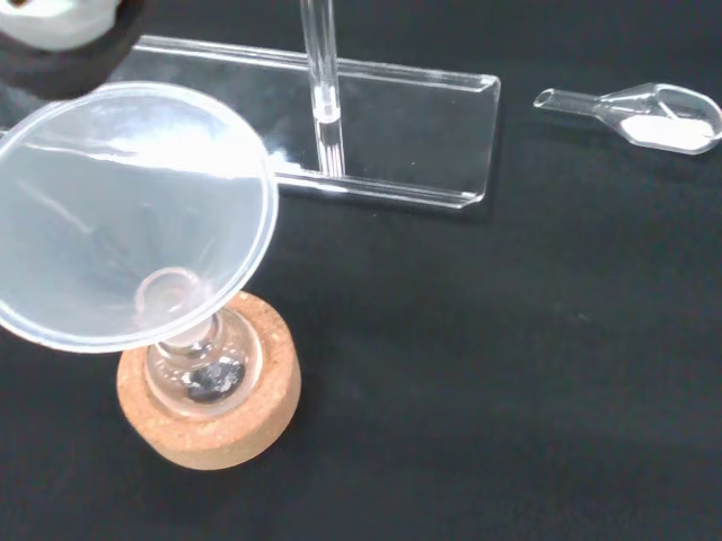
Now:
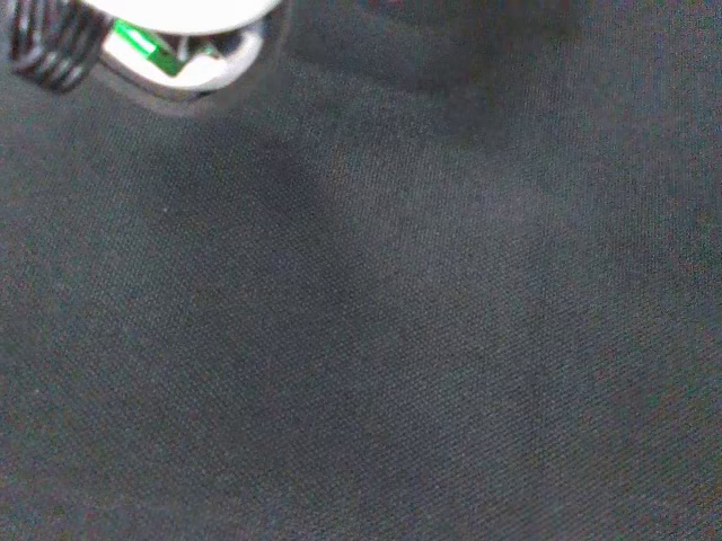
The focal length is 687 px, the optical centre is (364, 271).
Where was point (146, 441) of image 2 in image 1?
[658, 290]
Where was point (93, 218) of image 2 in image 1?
[618, 227]
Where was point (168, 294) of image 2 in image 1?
[651, 249]
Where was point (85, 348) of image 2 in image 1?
[630, 265]
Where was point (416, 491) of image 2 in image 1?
out of view
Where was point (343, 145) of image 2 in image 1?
[696, 198]
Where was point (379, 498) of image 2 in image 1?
out of view
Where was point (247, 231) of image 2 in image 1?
[671, 228]
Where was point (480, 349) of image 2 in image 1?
out of view
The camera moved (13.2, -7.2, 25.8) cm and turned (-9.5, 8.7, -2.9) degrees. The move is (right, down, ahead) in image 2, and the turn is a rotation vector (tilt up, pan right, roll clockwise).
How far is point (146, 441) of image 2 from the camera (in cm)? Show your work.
Match in image 1: (658, 290)
Lens distortion: small
With the camera's turn undone = (658, 290) rotated by (9.5, -8.7, 2.9) degrees = (544, 189)
Parallax in x = 544 - 146 = 398 px
Pixels from centre = 544 - 364 = 180 px
Depth = (focal length · move right - pixels from centre · move ahead) / parallax = (687 · 13.2 - 180 · 25.8) / 398 = (9068.4 - 4644) / 398 = 4424.4 / 398 = 11.1 cm
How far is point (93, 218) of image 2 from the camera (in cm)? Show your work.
Match in image 1: (618, 227)
Lens distortion: small
With the camera's turn undone = (618, 227) rotated by (9.5, -8.7, 2.9) degrees = (514, 125)
Parallax in x = 514 - 93 = 421 px
Pixels from centre = 514 - 364 = 150 px
Depth = (focal length · move right - pixels from centre · move ahead) / parallax = (687 · 13.2 - 150 · 25.8) / 421 = (9068.4 - 3870) / 421 = 5198.4 / 421 = 12.3 cm
